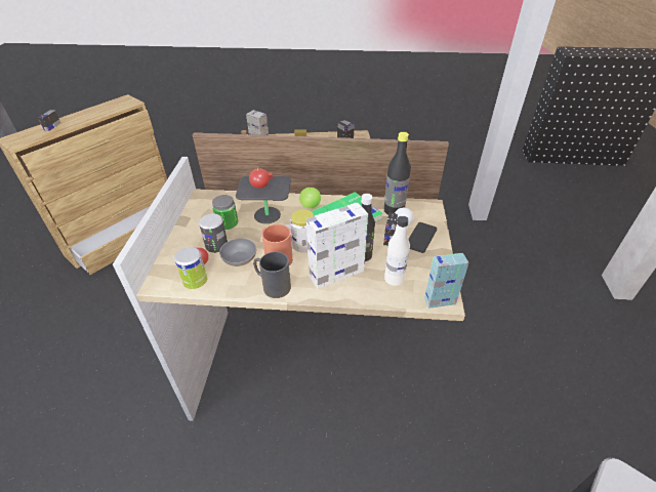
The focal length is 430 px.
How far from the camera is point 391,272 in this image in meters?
1.247

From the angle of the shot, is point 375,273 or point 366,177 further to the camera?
point 366,177

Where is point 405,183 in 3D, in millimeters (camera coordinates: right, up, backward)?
(261, 209, -1436)

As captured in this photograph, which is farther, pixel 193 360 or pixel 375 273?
pixel 193 360

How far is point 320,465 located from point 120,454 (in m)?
0.787

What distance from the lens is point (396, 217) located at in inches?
55.13

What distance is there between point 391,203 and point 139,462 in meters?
1.380

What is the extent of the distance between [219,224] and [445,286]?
27.55 inches

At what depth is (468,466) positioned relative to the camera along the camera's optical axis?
5.353ft

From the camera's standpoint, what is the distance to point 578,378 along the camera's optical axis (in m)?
1.905

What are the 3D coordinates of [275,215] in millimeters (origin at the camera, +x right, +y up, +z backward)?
(-188, 108, -1517)

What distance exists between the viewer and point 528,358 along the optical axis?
1.984m

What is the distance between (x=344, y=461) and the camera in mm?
1648

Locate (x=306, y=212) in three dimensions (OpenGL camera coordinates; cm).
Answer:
(-6.6, 10.5, -133.6)

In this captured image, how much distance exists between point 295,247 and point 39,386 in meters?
1.426

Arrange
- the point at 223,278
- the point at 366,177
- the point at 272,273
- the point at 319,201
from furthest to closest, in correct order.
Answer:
the point at 366,177
the point at 319,201
the point at 223,278
the point at 272,273

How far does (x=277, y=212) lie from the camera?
1.530m

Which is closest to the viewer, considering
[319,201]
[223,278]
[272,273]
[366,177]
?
[272,273]

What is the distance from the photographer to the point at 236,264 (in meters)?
1.304

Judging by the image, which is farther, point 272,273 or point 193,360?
point 193,360

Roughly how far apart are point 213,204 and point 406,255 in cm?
65.8

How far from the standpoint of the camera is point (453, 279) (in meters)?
1.142

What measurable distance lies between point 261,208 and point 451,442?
1187 millimetres
